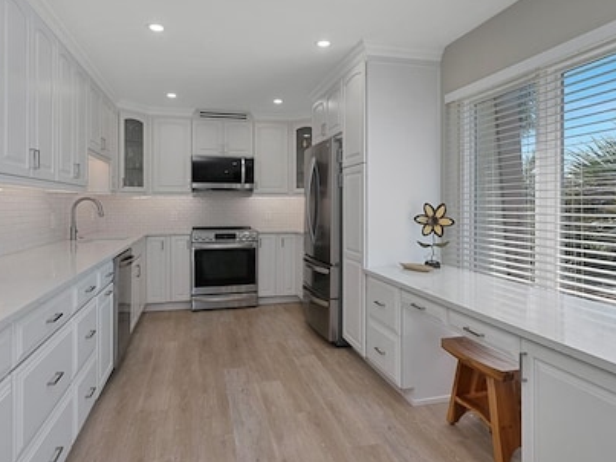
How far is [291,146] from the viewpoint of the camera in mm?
5368

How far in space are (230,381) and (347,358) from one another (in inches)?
39.1

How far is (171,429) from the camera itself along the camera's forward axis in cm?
237

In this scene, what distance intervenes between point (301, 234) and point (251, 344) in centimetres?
192

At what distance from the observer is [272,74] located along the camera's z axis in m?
3.68

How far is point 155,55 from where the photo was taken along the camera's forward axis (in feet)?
10.4

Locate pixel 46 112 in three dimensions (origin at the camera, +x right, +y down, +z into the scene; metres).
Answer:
(-1.57, -0.71, 2.37)

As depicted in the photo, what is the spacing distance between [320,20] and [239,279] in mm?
3299

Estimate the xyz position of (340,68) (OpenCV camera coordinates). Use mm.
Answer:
(269, -1396, 3430)

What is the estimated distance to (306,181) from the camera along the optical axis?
167 inches

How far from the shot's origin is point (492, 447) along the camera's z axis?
7.25 feet

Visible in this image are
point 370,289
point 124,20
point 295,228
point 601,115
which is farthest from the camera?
point 295,228

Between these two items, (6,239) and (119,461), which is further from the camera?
(6,239)

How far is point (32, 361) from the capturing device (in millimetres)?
1553

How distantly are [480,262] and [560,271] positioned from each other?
2.20 ft

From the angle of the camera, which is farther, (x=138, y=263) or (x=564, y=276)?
(x=138, y=263)

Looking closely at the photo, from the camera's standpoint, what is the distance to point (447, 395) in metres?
2.78

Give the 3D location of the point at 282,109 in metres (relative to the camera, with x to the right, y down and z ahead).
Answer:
(-0.34, -1.56, 5.13)

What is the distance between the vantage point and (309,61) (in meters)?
3.37

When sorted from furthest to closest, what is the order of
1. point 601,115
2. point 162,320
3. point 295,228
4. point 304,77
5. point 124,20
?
point 295,228 → point 162,320 → point 304,77 → point 124,20 → point 601,115

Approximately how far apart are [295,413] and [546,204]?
1904 millimetres

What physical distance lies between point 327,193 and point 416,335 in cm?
151

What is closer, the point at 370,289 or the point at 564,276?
the point at 564,276
